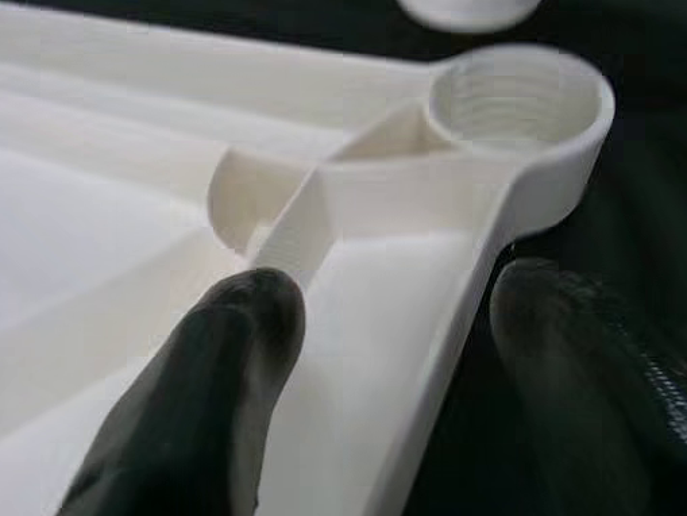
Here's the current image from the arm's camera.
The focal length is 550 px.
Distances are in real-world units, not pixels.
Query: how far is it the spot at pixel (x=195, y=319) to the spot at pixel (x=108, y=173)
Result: Approx. 15.9 cm.
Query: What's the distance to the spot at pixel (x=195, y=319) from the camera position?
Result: Approx. 7.4 cm.
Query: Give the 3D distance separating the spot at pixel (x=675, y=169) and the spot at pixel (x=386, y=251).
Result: Approx. 10.7 cm.
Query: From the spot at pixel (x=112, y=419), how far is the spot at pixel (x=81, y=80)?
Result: Approx. 21.7 cm.
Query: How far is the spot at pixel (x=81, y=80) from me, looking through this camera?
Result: Approx. 23.8 cm.
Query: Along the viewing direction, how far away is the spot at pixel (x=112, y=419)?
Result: Approx. 6.3 cm.
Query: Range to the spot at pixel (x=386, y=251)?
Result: Approx. 16.6 cm.
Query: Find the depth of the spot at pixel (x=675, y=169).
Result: Approx. 18.6 cm.
